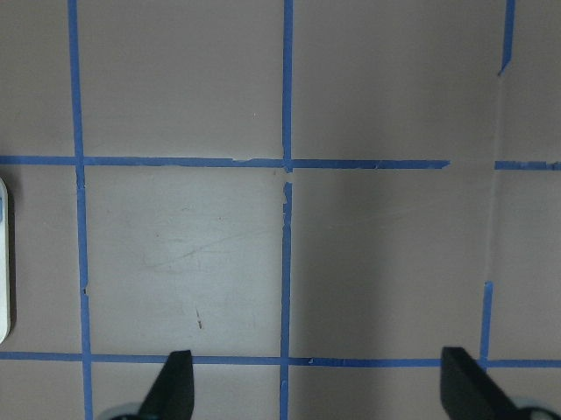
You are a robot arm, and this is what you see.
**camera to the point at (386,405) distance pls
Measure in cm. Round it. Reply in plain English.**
The picture puts the point at (386,405) at a depth of 50cm.

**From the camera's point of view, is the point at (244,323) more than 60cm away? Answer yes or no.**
No

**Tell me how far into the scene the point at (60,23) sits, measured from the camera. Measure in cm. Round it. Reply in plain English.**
The camera sees the point at (60,23) at a depth of 45cm.

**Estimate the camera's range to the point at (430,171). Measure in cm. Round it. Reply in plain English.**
The camera is separated from the point at (430,171) by 47cm.

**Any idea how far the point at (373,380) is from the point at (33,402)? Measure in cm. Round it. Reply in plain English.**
The real-world distance between the point at (373,380) and the point at (33,402) is approximately 42cm.

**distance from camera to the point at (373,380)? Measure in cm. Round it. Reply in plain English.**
The camera sees the point at (373,380) at a depth of 49cm.

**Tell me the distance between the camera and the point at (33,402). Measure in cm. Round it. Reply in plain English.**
The point at (33,402) appears at a camera distance of 50cm.

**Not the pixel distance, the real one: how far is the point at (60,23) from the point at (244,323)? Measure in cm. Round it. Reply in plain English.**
The real-world distance between the point at (60,23) and the point at (244,323) is approximately 40cm.

